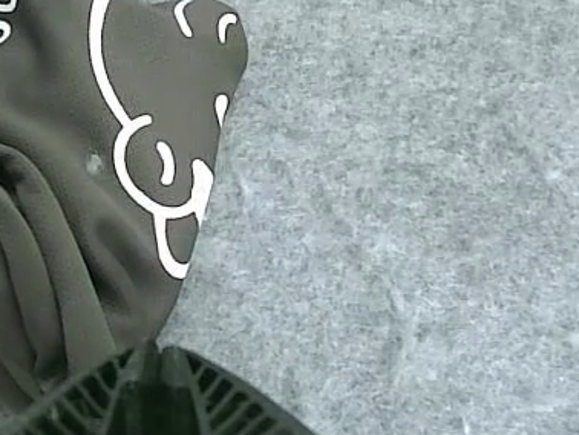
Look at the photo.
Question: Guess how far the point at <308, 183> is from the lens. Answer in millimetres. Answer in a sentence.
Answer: From the viewpoint of this photo, the point at <308, 183> is 220 mm away.

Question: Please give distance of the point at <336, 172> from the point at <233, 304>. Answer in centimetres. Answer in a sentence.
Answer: The direct distance between the point at <336, 172> and the point at <233, 304> works out to 5.3 cm.

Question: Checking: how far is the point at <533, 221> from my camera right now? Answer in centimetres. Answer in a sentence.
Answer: The point at <533, 221> lies at roughly 21.6 cm from the camera.

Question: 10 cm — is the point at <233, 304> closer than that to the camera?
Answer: no

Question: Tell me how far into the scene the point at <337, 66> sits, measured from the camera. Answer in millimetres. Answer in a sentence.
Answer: In camera coordinates, the point at <337, 66> has a depth of 234 mm.

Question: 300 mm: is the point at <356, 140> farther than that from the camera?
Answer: no

